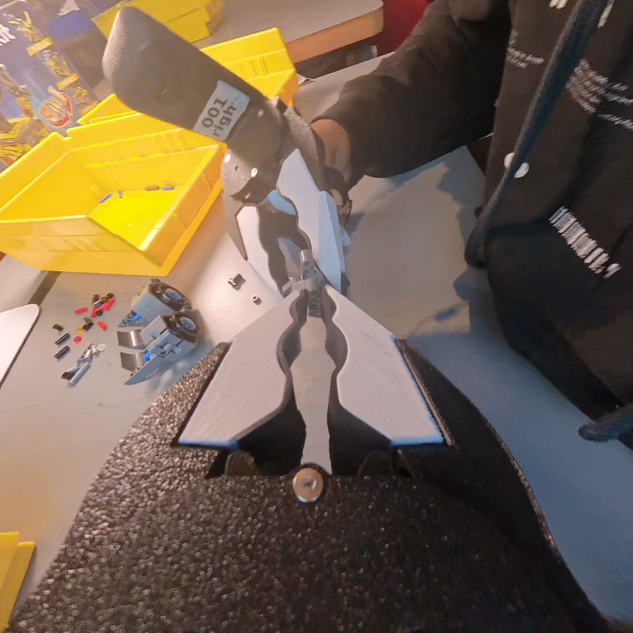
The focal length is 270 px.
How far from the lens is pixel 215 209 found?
385 millimetres

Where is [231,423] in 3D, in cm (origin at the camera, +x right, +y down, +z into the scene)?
(-2.2, 2.7, 6.8)

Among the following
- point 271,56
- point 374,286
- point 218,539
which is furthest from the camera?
point 271,56

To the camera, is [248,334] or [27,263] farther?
[27,263]

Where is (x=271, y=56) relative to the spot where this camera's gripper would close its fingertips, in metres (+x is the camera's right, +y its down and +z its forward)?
(-0.075, -0.417, 0.289)

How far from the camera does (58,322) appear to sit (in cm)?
33.9

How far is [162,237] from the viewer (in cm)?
29.8

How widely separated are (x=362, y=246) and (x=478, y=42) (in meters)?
0.210

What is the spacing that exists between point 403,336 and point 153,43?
23.6cm

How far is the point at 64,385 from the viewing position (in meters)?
0.280

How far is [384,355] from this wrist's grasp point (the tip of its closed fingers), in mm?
72

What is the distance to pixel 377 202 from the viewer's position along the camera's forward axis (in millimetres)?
306

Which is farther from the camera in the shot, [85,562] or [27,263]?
[27,263]

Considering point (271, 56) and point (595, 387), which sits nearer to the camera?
point (595, 387)

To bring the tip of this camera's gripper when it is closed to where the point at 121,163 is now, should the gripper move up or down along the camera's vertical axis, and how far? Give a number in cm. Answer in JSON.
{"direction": "up", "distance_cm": 23.4}

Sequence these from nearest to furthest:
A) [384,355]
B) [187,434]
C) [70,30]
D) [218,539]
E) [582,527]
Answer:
[218,539] < [187,434] < [384,355] < [582,527] < [70,30]

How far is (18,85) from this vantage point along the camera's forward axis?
1.435ft

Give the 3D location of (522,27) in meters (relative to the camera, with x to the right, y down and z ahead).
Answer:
(0.118, -0.165, 0.152)

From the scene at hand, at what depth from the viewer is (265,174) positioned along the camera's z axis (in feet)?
0.642

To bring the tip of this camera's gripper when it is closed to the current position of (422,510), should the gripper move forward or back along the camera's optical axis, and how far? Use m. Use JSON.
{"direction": "back", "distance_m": 0.104}

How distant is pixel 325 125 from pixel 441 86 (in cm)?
13.0

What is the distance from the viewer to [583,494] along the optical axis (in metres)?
0.144

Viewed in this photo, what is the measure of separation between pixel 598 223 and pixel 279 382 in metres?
0.168

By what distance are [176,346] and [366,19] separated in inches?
25.32

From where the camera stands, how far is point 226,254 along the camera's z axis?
32.7cm

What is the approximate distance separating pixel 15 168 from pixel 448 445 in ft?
2.021

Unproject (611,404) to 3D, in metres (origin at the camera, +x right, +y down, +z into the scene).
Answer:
(0.156, 0.047, 0.141)
